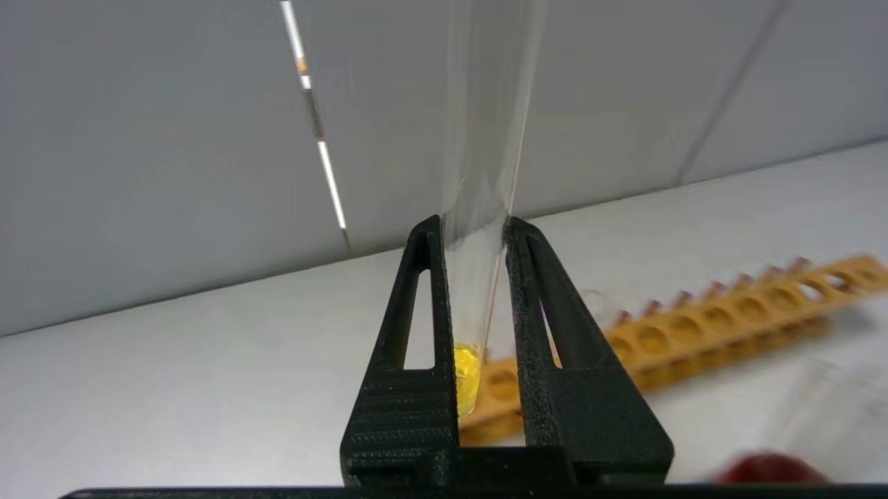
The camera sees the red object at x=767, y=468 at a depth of 27.4 cm.
